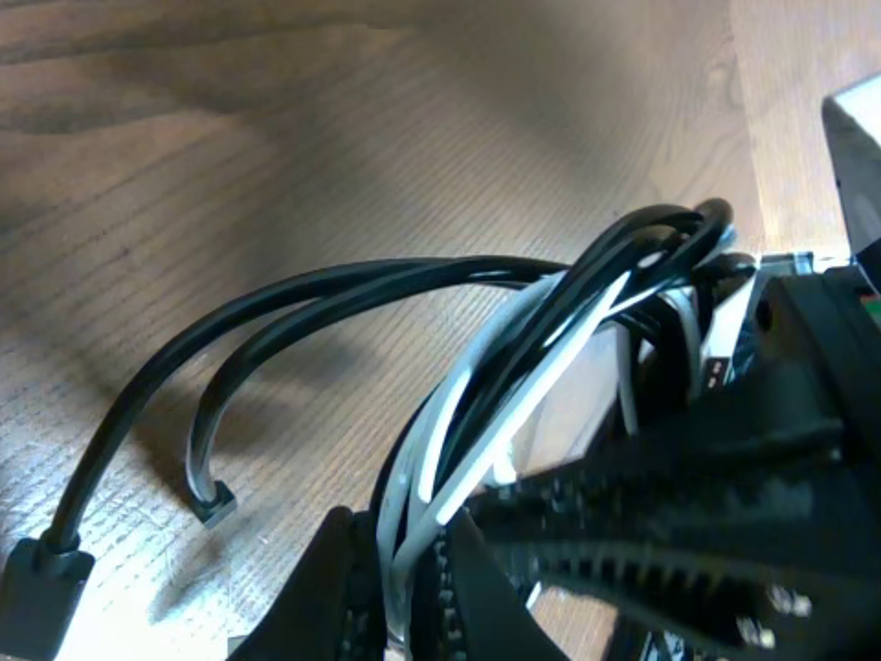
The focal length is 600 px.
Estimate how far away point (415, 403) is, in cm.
24.4
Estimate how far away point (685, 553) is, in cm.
10.6
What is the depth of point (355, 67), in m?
0.222
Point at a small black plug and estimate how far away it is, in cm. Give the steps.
Pixel: (43, 581)
Edges: (0, 591), (74, 613)
Apparent size = √((74 − 0)² + (613 − 591)²) = 77 px
Actual size ≈ 1.6 cm
Distance from the camera = focal length × actual size / apparent size = 600 × 1.6 / 77 = 12.5 cm
